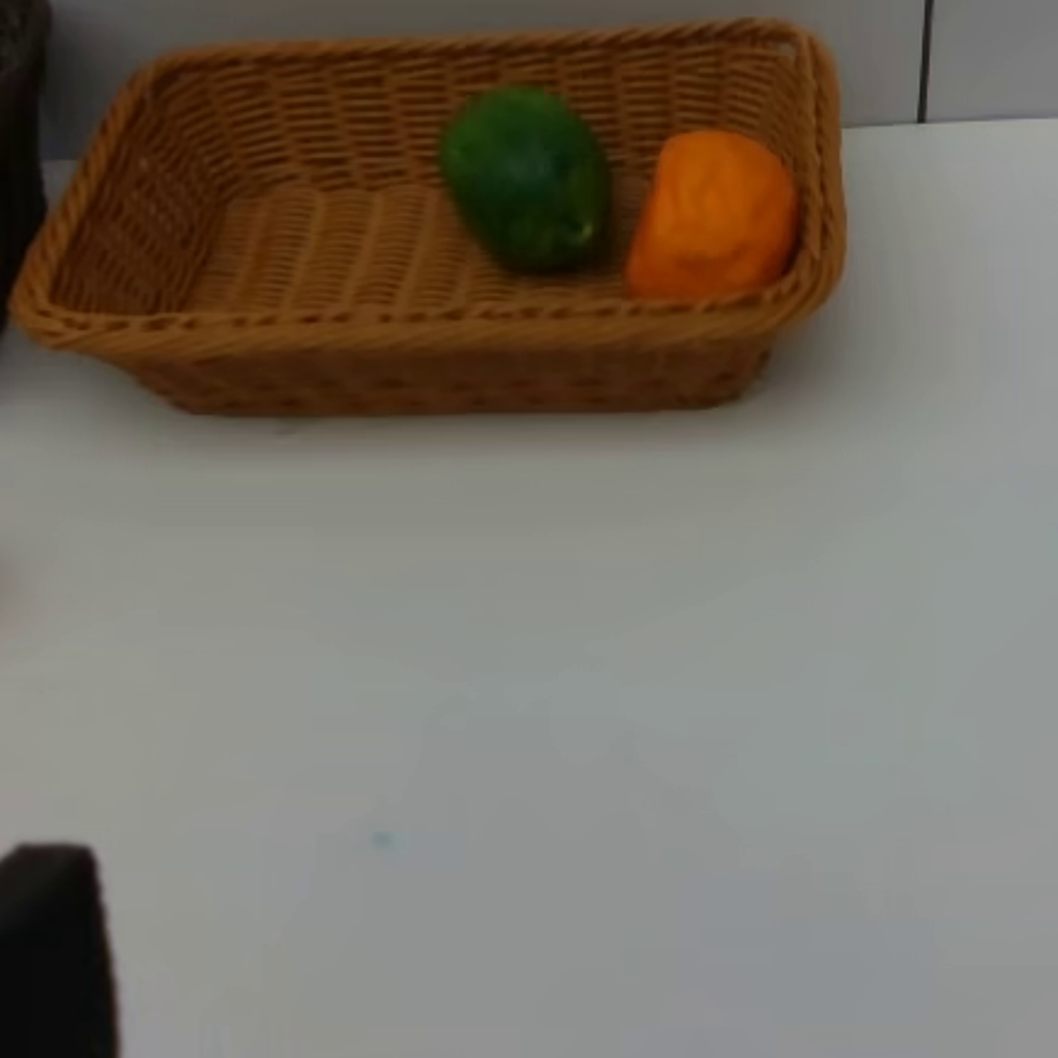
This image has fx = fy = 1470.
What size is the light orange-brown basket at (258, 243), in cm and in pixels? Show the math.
Real size ~ 29.0 cm
Edges: (32, 248), (843, 207)
Size in the image = sqrt((843 - 32)**2 + (248 - 207)**2) = 812 px
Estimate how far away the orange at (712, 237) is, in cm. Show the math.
Real size ~ 6.1 cm
Edges: (712, 132), (712, 297)
Size in the image = 297 - 132 = 165 px
Distance from the camera = focal length * real size / size in the image = 1470 * 6.1 / 165 = 54.3 cm
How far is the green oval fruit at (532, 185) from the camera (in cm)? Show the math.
Real size ~ 7.5 cm
Edges: (487, 93), (573, 266)
Size in the image = sqrt((573 - 487)**2 + (266 - 93)**2) = 193 px
Distance from the camera = focal length * real size / size in the image = 1470 * 7.5 / 193 = 57.1 cm
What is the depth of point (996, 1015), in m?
0.392
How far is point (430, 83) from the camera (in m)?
0.638
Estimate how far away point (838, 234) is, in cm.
50.4
